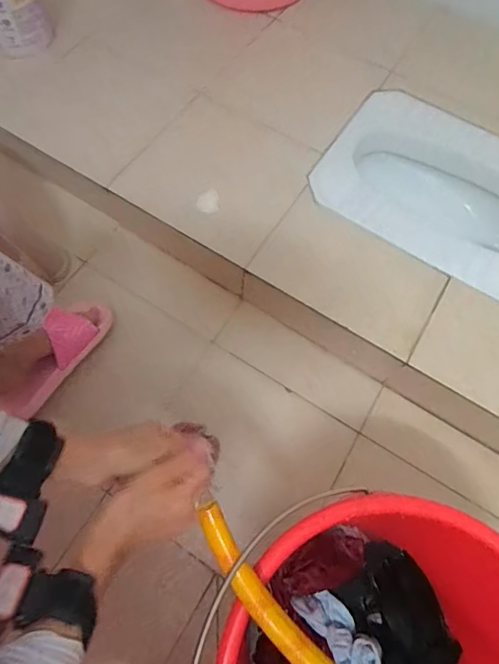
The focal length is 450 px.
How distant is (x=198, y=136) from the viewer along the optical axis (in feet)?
2.612

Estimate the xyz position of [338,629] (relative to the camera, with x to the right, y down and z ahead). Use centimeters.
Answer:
(11.3, 37.7, 59.9)

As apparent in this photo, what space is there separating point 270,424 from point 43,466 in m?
0.431

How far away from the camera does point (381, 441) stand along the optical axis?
775 mm

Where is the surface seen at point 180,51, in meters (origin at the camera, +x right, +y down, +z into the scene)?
(-0.146, -0.597, 0.908)

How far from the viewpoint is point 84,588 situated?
1.219 ft

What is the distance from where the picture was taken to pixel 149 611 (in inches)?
26.85

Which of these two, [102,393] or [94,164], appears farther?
[94,164]

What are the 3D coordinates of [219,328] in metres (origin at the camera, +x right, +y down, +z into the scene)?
(-0.056, -0.009, 0.825)

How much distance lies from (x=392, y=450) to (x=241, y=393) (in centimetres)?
27.1

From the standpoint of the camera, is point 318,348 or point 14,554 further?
point 318,348

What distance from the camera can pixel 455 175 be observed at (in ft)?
2.843

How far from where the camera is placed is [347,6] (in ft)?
3.298

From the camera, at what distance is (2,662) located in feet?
1.096

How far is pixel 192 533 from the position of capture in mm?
713

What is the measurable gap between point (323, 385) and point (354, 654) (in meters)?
0.369

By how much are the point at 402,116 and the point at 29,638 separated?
39.87 inches

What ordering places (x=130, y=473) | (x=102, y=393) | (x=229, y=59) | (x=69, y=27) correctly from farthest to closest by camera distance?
(x=229, y=59) > (x=69, y=27) > (x=102, y=393) > (x=130, y=473)

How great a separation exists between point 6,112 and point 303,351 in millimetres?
749

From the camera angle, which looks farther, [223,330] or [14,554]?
[223,330]

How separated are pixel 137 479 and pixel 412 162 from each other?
2.559 feet

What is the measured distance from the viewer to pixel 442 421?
0.782 metres

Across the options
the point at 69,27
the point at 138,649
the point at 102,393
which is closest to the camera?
the point at 138,649
